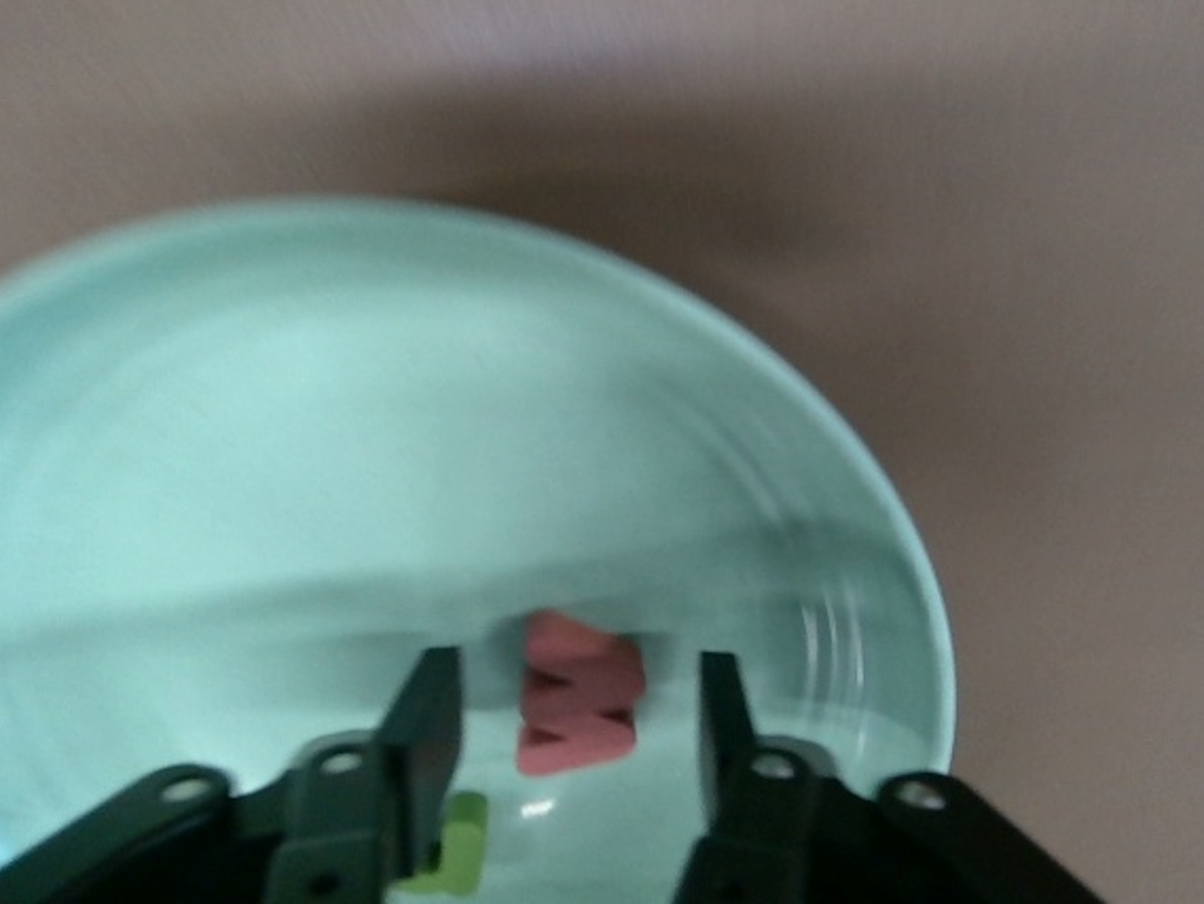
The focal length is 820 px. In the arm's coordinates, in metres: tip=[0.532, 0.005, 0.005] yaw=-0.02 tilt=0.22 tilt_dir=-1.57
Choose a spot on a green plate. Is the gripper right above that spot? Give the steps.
Green plate: pixel (282, 447)
Spot straight below the gripper: (584, 697)
Error right in the picture ≈ -0.052 m
Error up in the picture ≈ 0.054 m
Picture right, in the arm's axes = (cos(yaw), sin(yaw)) = (cos(-0.02), sin(-0.02)) = (1.000, -0.020)
Picture up, in the arm's axes = (-sin(yaw), cos(yaw)) = (0.020, 1.000)
Move = error right × picture right + error up × picture up = -0.052 × (1.000, -0.020) + 0.054 × (0.020, 1.000) = (-0.051, 0.055) m
New position = tip + move = (0.532, 0.005) + (-0.051, 0.055) = (0.481, 0.060) m
Length of the move = √((-0.051)² + 0.055²) = 0.075 m
Lined up (within 0.02 m)? 0.075 ≥ 0.02, so no
